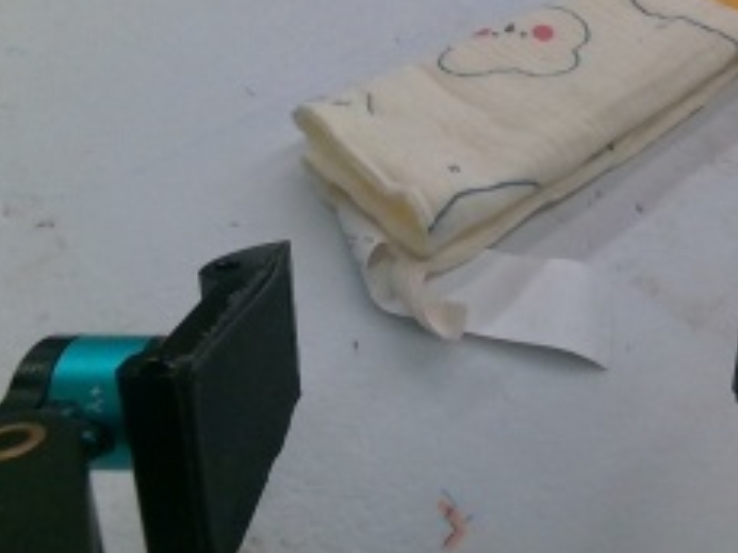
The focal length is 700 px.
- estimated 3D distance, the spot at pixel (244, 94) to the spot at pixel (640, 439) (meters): 0.183
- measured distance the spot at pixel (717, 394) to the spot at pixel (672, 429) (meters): 0.018
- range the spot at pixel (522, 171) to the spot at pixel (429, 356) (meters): 0.059
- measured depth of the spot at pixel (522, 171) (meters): 0.195
